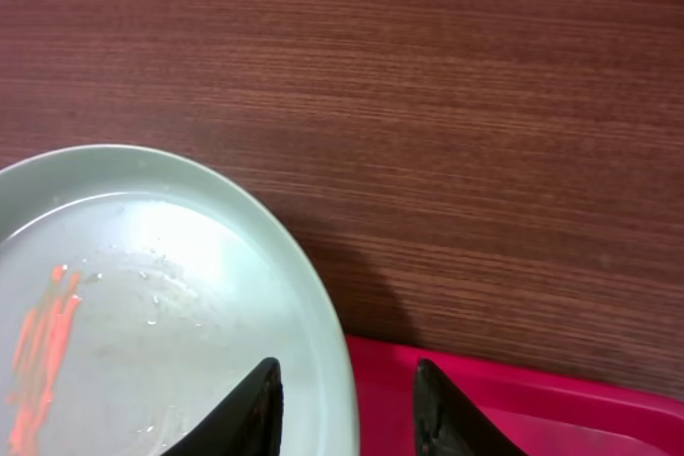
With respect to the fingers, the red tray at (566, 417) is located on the right.
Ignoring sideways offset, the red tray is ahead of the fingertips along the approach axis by 0.028 m.
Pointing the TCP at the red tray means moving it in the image down.
